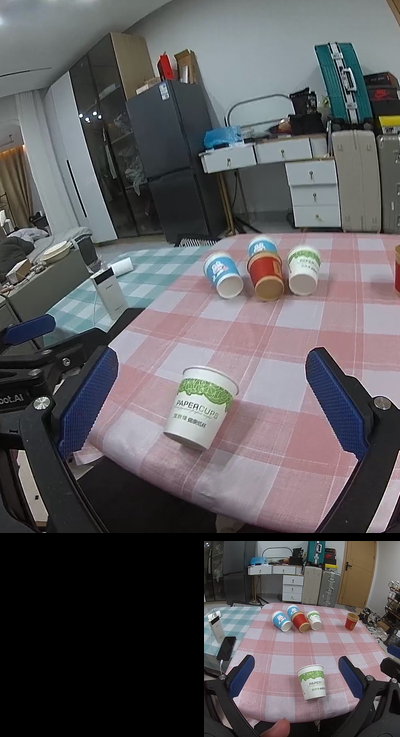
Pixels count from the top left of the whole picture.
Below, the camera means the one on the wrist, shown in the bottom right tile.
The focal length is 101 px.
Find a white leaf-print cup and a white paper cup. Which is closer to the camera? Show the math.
White leaf-print cup: at (314, 620), depth ~ 47.5 cm
White paper cup: at (311, 682), depth ~ 21.1 cm
Depths: 21.1 < 47.5
Closer to the camera: white paper cup
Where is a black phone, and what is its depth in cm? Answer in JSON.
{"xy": [226, 648], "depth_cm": 42.3}
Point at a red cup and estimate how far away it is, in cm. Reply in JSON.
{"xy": [300, 622], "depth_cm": 45.2}
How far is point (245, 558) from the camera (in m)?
1.323
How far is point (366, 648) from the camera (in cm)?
40.4
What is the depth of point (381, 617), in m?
1.830
